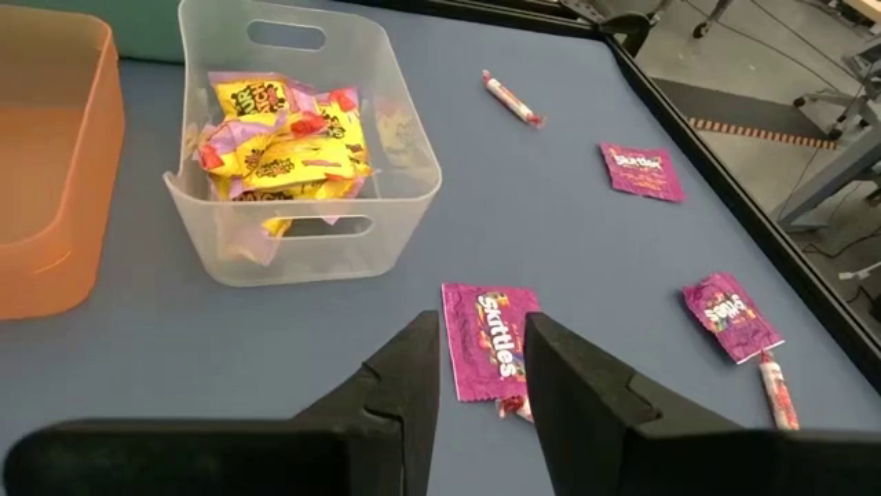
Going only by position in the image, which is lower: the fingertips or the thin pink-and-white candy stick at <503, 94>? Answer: The fingertips.
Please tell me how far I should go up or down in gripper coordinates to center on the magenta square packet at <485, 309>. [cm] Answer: Down: 9.0 centimetres.
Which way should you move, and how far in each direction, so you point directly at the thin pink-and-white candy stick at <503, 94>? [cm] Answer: Right: 5.3 centimetres, then up: 4.4 centimetres.
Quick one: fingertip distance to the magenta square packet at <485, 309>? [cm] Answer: Approx. 20.0 centimetres.
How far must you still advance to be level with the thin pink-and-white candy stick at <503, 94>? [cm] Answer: Approx. 41.3 centimetres.
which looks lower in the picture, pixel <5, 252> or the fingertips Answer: The fingertips.
